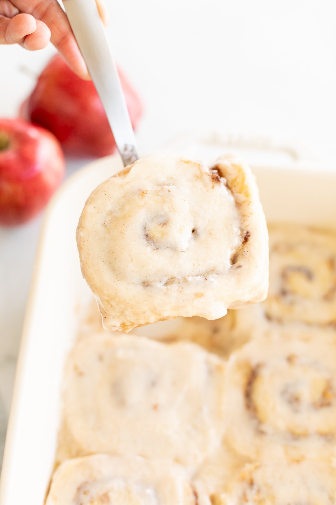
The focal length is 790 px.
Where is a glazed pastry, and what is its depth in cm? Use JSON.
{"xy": [173, 241], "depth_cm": 34.5}
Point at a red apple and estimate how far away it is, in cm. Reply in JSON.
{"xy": [75, 110], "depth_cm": 54.6}
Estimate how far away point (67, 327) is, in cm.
46.0
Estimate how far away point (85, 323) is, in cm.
48.4
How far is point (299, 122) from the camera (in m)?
0.606
